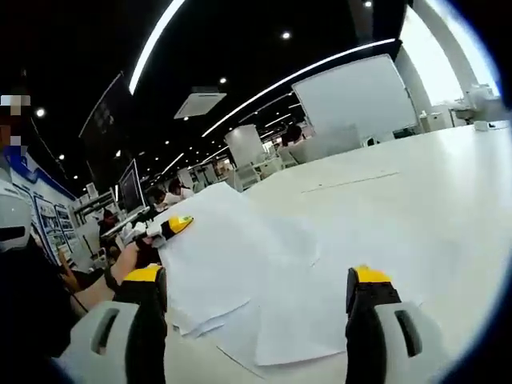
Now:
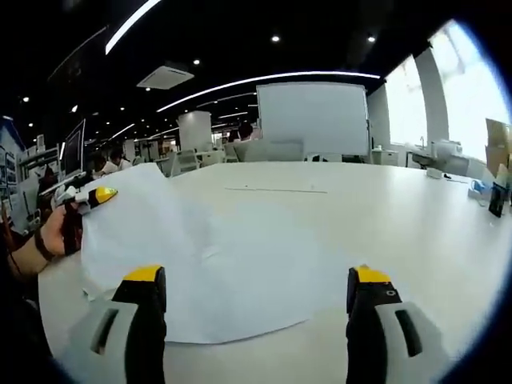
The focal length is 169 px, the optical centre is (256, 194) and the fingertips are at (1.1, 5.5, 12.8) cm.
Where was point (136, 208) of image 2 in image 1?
[219, 230]
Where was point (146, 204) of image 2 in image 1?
[230, 224]
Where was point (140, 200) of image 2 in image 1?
[221, 221]
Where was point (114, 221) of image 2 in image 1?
[195, 247]
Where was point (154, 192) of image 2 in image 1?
[231, 210]
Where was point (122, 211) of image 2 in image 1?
[201, 236]
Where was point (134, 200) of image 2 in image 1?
[213, 222]
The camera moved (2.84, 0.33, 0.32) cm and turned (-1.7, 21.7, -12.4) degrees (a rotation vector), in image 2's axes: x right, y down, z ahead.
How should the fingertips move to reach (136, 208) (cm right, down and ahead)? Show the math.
Match in image 1: (219, 230)
Lens distortion: too large to triangulate
Estimated depth ≈ 23.4 cm
Right of the camera ≈ -20.5 cm
Down from the camera ≈ 2.4 cm
Offset = (right, down, depth) - fingertips = (-20.5, 2.4, 23.4) - (1.1, 5.5, 12.8) = (-21.6, -3.1, 10.6) cm
Between the fingers? no
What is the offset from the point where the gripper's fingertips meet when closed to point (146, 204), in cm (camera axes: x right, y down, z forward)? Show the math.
Match in image 1: (230, 224)
Lens distortion: too large to triangulate
Estimated depth ≈ 24.7 cm
Right of the camera ≈ -19.0 cm
Down from the camera ≈ 1.8 cm
Offset = (right, down, depth) - fingertips = (-19.0, 1.8, 24.7) - (1.1, 5.5, 12.8) = (-20.1, -3.7, 11.9) cm
Between the fingers? no
